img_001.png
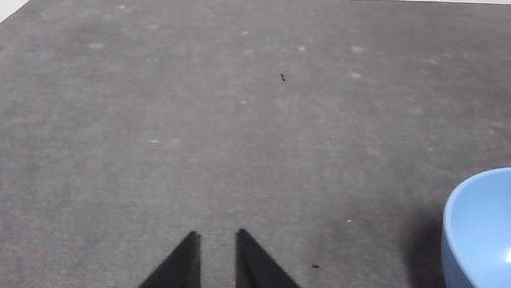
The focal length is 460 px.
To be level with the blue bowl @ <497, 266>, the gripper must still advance 4.5 inches.
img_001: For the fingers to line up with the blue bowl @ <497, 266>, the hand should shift 6.2 inches right.
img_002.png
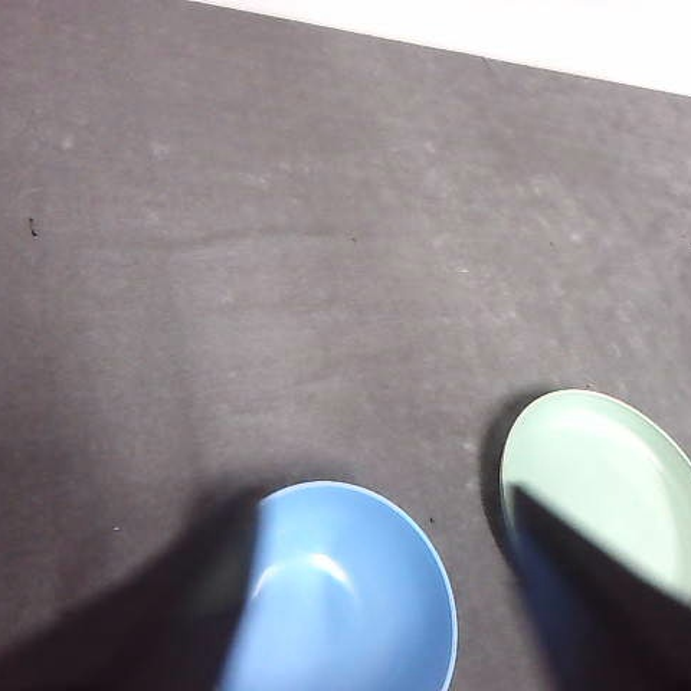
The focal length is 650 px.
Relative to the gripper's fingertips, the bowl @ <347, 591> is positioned 1.0 inches left, 7.8 inches down and 8.1 inches forward.
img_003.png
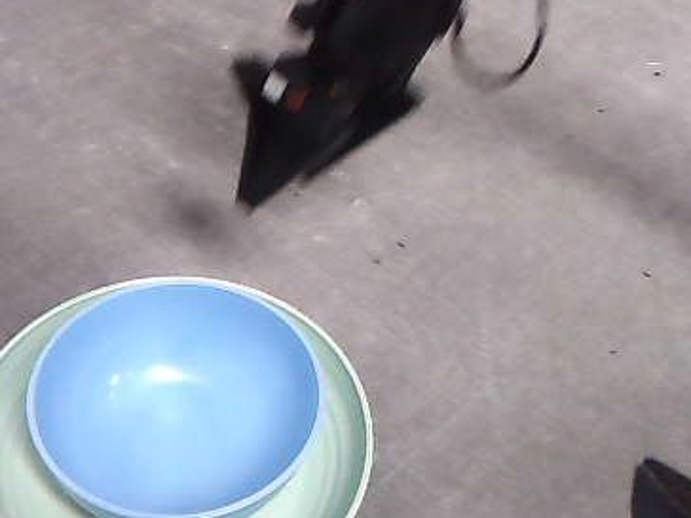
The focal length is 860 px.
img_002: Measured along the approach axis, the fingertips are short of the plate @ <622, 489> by 13.3 inches.
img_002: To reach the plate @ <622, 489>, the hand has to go right.
